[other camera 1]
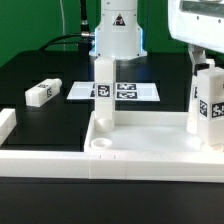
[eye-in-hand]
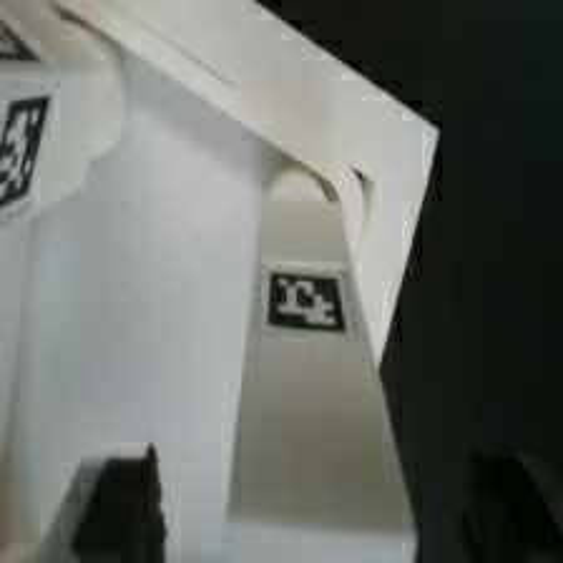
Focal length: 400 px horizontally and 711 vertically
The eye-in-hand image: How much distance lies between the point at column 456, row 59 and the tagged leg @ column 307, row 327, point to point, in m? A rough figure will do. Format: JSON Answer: {"result_m": 0.13}
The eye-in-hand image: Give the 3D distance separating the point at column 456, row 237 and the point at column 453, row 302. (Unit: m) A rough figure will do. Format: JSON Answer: {"result_m": 0.02}
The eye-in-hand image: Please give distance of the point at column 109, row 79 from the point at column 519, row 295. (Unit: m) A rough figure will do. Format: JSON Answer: {"result_m": 0.21}
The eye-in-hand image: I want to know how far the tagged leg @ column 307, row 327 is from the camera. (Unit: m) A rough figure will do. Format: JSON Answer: {"result_m": 0.10}
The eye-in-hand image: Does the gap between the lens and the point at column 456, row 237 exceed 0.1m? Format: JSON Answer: {"result": true}
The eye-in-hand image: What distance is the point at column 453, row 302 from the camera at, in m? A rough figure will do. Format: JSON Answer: {"result_m": 0.21}
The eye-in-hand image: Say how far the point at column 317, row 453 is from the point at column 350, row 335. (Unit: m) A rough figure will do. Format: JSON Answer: {"result_m": 0.03}
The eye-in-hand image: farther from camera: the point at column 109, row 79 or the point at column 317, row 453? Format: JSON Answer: {"result": "point at column 109, row 79"}
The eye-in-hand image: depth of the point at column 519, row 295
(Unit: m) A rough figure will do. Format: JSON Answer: {"result_m": 0.21}
